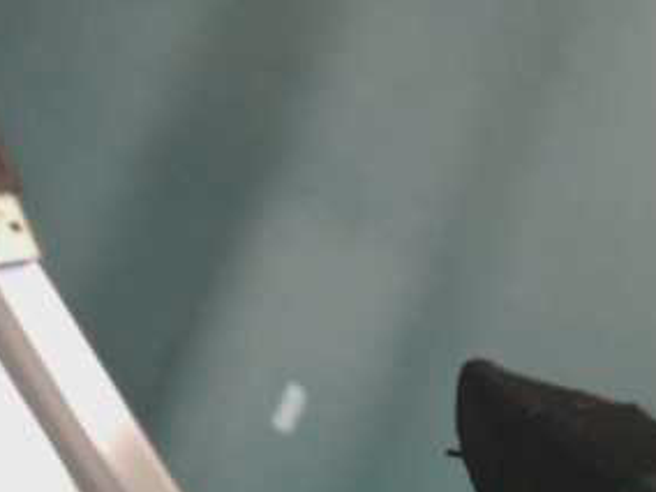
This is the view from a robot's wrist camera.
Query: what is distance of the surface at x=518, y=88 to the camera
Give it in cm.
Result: Approximately 40.8 centimeters
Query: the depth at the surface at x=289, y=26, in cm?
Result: Approximately 37.2 centimeters
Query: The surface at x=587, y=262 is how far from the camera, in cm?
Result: Approximately 39.7 centimeters
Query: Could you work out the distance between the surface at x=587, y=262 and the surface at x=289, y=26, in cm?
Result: Approximately 10.2 centimeters
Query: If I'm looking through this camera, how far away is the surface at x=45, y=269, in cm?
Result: Approximately 31.2 centimeters
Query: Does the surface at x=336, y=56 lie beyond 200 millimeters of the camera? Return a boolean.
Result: True
